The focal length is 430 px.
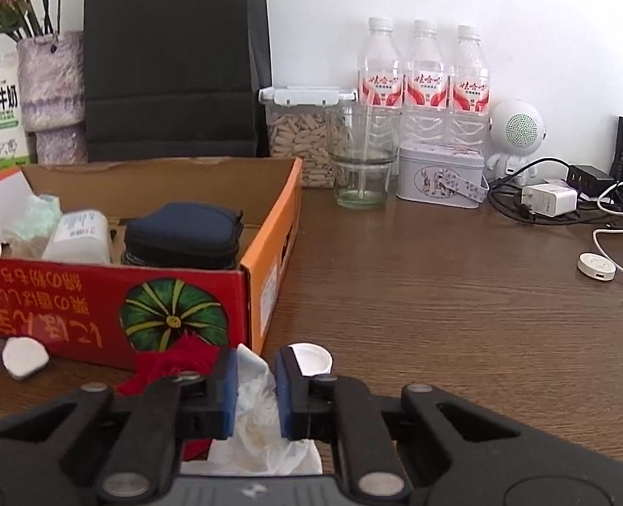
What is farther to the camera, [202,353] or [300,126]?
[300,126]

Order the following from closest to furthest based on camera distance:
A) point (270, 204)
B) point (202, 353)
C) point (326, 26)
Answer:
1. point (202, 353)
2. point (270, 204)
3. point (326, 26)

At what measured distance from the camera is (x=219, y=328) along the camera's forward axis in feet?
0.678

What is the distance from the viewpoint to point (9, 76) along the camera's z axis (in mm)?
544

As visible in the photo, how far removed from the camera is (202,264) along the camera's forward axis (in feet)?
0.840

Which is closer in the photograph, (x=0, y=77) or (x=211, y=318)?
(x=211, y=318)

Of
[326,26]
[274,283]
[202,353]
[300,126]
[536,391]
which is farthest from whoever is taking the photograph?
[326,26]

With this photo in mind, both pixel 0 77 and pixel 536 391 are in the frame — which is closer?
pixel 536 391

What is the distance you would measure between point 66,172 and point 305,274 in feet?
0.963

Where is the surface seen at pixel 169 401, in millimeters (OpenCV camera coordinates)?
(-28, 30, 80)

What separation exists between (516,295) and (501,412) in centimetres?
13.7

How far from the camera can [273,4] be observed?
0.561 metres

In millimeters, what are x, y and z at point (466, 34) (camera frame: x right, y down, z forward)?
(223, -298, 520)

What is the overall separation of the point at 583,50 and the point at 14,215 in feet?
2.671

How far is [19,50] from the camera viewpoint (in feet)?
1.631

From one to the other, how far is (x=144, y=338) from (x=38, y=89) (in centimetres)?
52.4

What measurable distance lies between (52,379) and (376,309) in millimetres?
218

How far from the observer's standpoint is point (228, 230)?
28.4 centimetres

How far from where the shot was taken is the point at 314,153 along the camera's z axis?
53.9 cm

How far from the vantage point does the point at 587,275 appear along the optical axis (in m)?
0.351

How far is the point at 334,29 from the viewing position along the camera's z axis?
1.870ft

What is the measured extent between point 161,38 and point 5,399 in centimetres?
47.5

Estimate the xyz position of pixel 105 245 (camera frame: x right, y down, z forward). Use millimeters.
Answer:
(-123, -5, 240)
